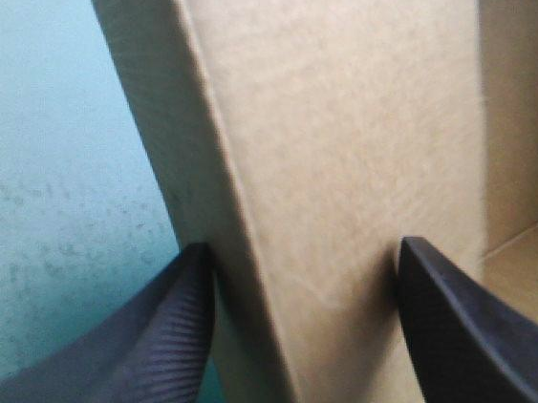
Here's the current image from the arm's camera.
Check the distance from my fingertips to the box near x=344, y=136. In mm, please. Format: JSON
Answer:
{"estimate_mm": 39}
